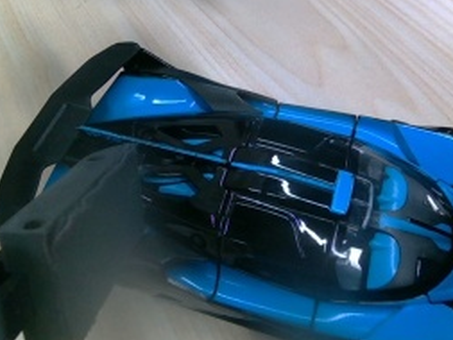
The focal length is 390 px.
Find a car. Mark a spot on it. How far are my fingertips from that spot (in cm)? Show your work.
Where the fingertips would meet: pixel (298, 163), depth ≈ 11.2 cm
Car: pixel (303, 238), depth ≈ 9.2 cm
Ahead = object depth - fingertip depth = 9.2 - 11.2 = -2.0 cm
Right of the fingertips ≈ 0.0 cm
Down from the fingertips ≈ 1.7 cm
Distance = sqrt(ahead^2 + right^2 + down^2) = sqrt((-2.0)^2 + 0.0^2 + 1.7^2) = 2.6 cm
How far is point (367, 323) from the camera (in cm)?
8.9
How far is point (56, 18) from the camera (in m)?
0.187
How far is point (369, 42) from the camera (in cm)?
16.7
